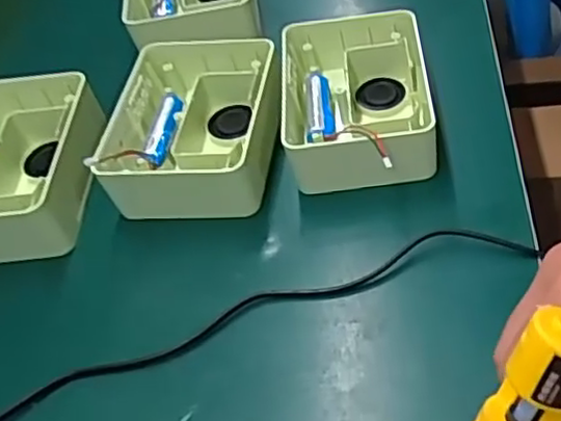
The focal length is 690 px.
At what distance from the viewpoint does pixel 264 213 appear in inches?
19.70

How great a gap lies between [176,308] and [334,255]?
0.345ft

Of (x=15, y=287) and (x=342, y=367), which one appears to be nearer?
(x=342, y=367)

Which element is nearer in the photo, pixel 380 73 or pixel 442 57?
pixel 380 73

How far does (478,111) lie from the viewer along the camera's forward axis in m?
1.105

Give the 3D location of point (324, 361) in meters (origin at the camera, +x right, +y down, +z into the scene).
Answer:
(0.027, 0.090, 0.414)

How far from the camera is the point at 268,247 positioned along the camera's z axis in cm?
47.5

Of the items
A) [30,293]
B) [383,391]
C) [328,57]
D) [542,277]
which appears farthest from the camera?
[328,57]

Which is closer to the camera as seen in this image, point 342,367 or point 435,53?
point 342,367

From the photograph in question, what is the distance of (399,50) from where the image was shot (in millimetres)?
536

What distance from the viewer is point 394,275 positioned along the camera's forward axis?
0.443 m

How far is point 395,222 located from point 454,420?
0.488 feet

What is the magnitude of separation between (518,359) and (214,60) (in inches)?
15.93

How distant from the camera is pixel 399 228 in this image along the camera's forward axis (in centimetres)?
46.5

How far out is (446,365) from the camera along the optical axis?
39.1cm

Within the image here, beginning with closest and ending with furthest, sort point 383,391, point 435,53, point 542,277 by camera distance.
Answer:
point 542,277
point 383,391
point 435,53

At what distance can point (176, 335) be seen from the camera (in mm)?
449

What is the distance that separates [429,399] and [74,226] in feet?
0.926

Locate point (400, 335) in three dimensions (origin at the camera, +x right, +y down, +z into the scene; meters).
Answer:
(0.073, 0.076, 0.412)

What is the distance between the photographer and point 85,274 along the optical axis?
1.649ft

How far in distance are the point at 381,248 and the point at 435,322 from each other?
2.62 inches

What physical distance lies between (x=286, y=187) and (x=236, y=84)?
104 millimetres

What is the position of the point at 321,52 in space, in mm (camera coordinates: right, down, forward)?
(36, -127, 569)
